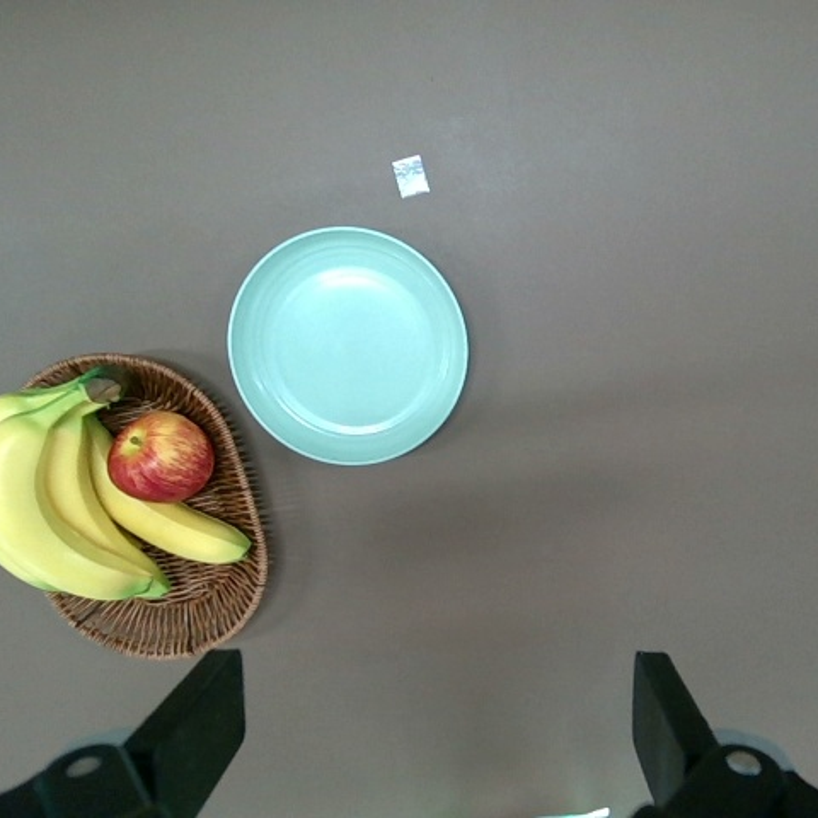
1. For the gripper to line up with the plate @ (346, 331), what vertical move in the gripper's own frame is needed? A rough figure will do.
0.10 meters up
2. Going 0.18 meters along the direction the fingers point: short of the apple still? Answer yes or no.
yes
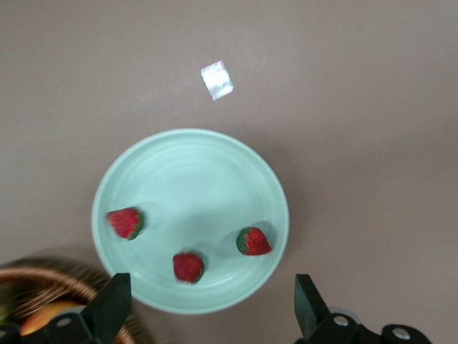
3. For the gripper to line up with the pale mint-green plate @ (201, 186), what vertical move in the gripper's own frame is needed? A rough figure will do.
0.04 meters up
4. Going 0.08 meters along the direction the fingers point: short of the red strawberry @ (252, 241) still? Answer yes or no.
yes
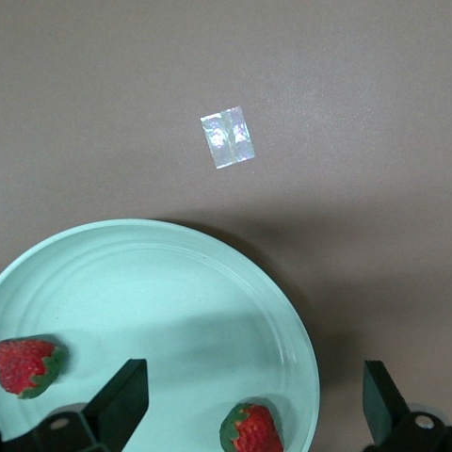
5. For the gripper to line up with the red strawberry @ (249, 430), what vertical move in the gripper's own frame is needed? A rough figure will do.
0.05 meters down
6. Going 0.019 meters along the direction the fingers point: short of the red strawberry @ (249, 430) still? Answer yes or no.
yes
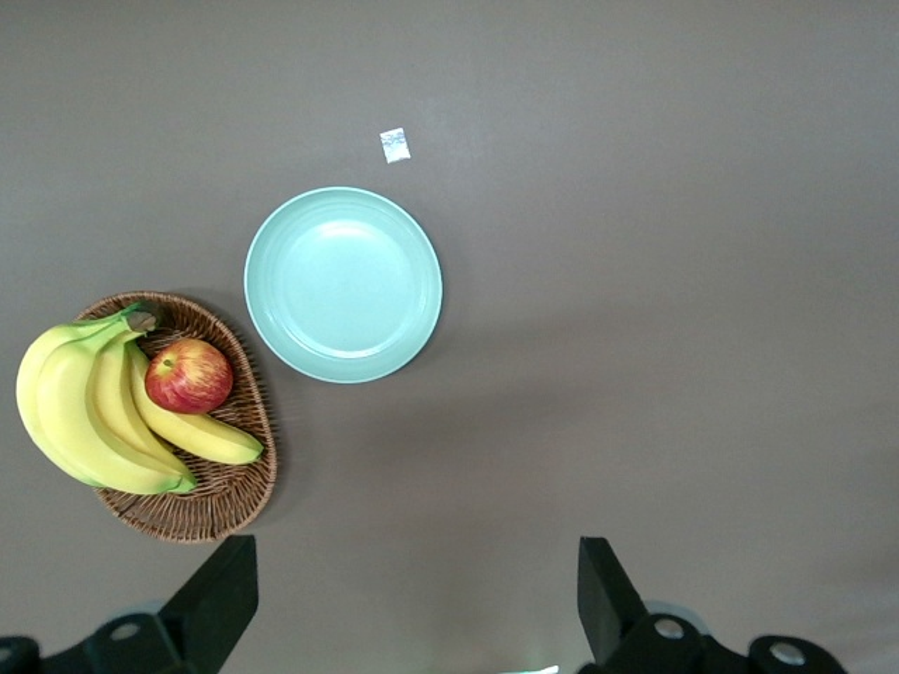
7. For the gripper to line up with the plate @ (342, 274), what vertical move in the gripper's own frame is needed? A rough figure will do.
0.10 meters up
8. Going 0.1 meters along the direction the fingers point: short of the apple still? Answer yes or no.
yes
